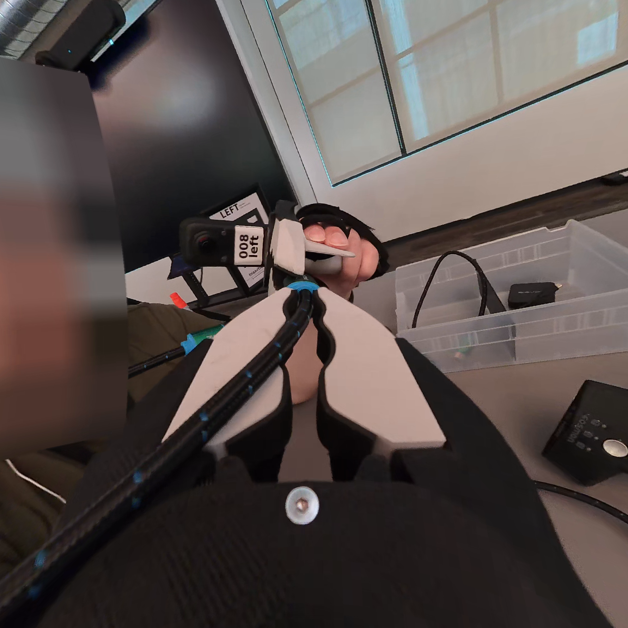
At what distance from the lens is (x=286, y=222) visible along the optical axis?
0.190 metres

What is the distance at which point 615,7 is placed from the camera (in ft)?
6.116

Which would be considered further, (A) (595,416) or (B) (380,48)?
(B) (380,48)

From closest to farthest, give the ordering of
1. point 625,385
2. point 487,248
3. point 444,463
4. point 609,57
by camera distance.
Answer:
1. point 444,463
2. point 625,385
3. point 487,248
4. point 609,57

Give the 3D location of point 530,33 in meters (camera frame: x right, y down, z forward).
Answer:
(1.506, -1.973, 1.998)

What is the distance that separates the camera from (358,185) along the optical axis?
2.700 meters

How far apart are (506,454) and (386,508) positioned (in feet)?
0.105

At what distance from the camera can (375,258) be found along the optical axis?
25.5 centimetres

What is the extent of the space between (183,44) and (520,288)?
160.8 cm

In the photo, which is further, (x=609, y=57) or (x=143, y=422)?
(x=609, y=57)

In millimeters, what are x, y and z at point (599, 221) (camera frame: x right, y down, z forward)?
(590, -194, 605)

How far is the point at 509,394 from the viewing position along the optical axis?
37.8 centimetres

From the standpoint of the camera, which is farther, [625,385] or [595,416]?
[625,385]

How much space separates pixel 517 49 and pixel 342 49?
4.174 ft

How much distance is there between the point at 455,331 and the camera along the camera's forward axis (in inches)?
15.20

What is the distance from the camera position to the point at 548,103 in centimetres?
213.3

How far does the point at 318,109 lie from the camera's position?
2493mm

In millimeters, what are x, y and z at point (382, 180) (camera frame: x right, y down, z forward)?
(624, -1246, 2635)

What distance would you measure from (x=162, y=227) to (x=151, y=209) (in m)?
0.111

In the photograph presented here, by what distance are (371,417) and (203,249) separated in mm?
245

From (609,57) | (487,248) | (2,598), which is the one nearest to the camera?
(2,598)

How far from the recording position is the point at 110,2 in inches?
43.78

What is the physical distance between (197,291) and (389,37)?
2423mm
